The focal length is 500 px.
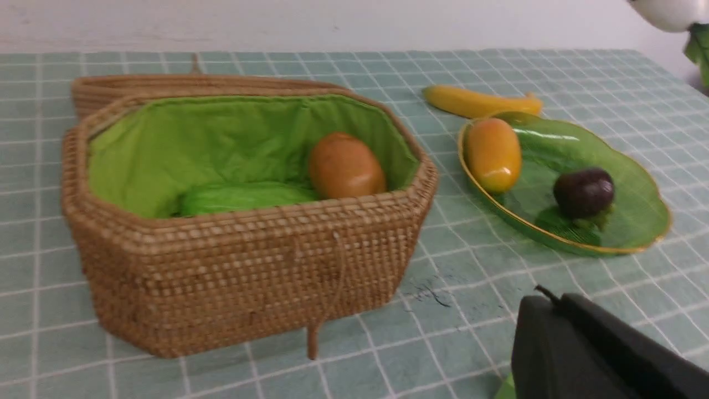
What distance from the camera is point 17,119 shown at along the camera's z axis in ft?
1.723

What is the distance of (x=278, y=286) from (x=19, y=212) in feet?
0.847

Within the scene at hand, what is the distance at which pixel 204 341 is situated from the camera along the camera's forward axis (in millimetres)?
362

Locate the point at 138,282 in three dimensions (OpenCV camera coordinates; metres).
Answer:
(-0.133, 0.047, 0.303)

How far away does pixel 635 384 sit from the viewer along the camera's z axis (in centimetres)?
8.5

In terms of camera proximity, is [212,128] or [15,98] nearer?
[212,128]

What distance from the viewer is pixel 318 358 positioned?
387 mm

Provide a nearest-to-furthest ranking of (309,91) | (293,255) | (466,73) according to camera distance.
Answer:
(293,255)
(309,91)
(466,73)

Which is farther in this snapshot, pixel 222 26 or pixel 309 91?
pixel 222 26

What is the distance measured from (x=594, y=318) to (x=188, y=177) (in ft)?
1.288

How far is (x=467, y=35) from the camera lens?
3.007 feet

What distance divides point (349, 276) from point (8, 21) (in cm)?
54.3

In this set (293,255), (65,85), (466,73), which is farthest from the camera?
(466,73)

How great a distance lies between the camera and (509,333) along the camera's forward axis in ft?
1.449

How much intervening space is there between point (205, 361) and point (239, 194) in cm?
14.3

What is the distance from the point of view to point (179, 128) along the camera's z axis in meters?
0.410

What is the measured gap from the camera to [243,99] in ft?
1.398

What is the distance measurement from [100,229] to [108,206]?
1.3 cm

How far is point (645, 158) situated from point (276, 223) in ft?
2.093

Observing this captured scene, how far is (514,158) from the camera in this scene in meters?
0.567

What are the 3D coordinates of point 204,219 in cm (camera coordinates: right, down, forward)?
(-9.5, 0.8, 30.8)

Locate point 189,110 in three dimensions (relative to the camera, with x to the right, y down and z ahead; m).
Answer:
(-0.137, -0.077, 0.406)

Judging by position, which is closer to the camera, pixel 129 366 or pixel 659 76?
pixel 129 366
